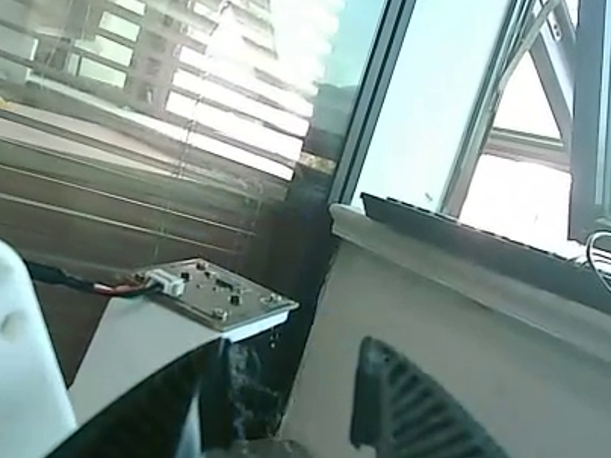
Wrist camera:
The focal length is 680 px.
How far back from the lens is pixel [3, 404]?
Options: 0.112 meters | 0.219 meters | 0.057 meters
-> 0.112 meters
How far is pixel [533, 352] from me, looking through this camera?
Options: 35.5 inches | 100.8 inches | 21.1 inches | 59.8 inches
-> 21.1 inches
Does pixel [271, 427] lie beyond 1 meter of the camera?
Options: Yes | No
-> No
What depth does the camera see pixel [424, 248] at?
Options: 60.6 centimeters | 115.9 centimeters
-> 60.6 centimeters
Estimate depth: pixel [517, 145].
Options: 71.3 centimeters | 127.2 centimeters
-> 127.2 centimeters
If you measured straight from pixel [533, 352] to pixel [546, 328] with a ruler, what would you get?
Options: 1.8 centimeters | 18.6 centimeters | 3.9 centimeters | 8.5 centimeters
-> 3.9 centimeters
